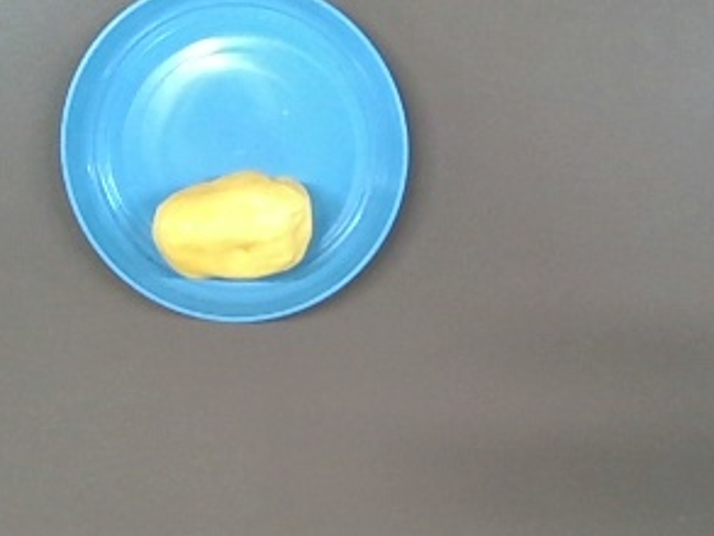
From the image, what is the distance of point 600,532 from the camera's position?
60.8 cm

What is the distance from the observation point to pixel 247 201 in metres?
0.52

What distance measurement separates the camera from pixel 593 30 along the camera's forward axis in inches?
21.95

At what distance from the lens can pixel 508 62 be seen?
22.03 inches

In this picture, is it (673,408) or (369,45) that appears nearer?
(369,45)

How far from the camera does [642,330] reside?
1.927ft

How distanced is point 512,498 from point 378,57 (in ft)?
0.95

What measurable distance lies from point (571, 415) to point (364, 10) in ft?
0.92

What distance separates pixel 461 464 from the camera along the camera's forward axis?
599 millimetres

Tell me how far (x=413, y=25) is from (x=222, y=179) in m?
0.14

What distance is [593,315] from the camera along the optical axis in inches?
23.04

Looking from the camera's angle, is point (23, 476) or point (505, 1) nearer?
point (505, 1)

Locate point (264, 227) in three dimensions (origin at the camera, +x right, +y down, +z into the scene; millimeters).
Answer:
(-51, -22, 521)

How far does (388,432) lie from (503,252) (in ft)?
0.44

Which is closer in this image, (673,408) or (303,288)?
(303,288)

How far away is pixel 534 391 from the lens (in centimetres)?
59.2

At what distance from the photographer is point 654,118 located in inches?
22.31

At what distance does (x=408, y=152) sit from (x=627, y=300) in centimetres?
16.8

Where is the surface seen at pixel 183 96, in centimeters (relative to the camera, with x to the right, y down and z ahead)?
(-10.1, -10.0, 55.3)

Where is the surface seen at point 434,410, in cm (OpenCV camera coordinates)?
(4.9, 9.0, 59.3)

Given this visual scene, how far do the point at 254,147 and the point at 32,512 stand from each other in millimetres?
273
